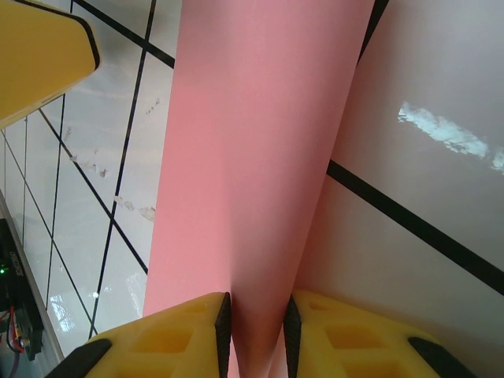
Is the pointing axis of your fingers within 0.05 m of the pink paper at [264, 67]? Reply YES or NO.
Answer:
NO
What forward distance along the gripper's pointing direction separates the fingertips from the pink paper at [264, 67]?
Answer:
0.027 m
pointing at the faint white scuff at [445, 131]: required horizontal and vertical move
Answer:
0.038 m to the right; 0.055 m up
